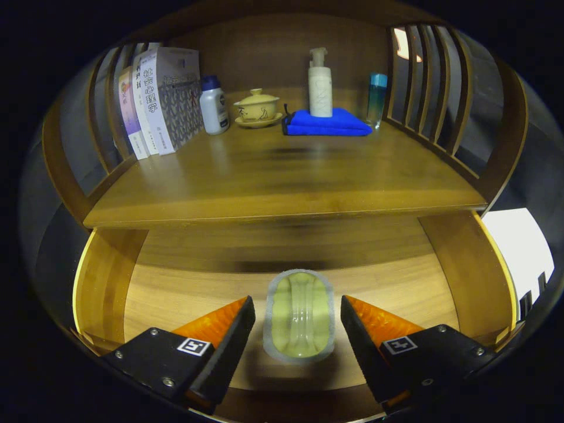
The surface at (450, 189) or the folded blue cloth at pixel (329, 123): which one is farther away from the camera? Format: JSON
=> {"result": "folded blue cloth at pixel (329, 123)"}
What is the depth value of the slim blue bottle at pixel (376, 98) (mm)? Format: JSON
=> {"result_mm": 272}
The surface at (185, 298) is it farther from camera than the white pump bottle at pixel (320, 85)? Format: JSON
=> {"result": false}
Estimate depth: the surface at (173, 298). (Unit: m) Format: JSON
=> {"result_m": 0.20}
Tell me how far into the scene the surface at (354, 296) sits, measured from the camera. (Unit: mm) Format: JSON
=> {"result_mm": 192}
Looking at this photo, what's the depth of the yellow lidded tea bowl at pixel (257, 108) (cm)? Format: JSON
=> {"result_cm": 27}
